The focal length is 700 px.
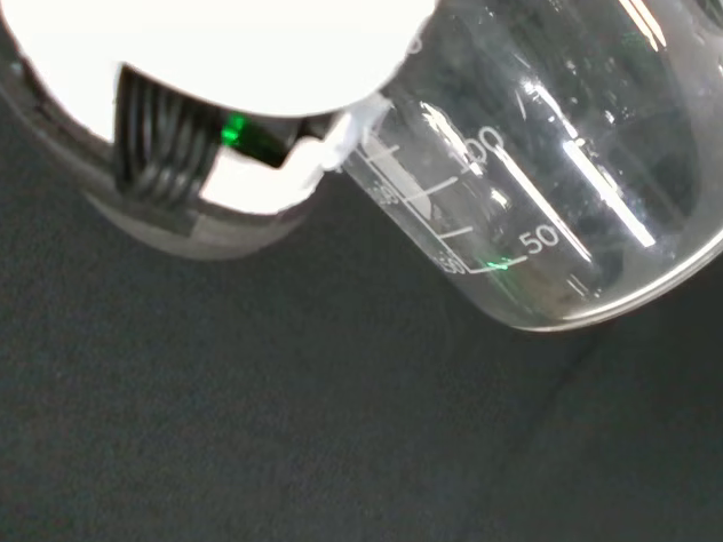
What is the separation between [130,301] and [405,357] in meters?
0.120

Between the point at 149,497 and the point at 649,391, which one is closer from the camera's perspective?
the point at 149,497

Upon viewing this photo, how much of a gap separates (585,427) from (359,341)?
13.6 centimetres

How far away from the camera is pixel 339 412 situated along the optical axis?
0.307m

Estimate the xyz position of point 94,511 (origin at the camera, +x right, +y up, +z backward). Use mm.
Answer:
(-105, -95, -278)

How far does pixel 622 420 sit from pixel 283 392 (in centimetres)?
18.5

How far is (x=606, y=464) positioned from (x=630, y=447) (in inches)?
0.64

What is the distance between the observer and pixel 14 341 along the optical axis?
0.254m

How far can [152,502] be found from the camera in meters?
0.285

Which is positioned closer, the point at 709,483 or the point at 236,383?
the point at 236,383

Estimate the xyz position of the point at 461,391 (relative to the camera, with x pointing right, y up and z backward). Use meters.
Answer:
(0.047, -0.057, -0.327)

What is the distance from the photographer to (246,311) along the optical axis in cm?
28.2

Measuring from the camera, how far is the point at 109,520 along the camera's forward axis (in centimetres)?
28.1

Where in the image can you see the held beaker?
[545,180]

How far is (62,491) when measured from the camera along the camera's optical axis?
0.892ft

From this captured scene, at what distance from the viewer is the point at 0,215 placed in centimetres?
24.3

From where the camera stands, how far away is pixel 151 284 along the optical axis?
0.874ft

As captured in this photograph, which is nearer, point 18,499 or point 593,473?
point 18,499
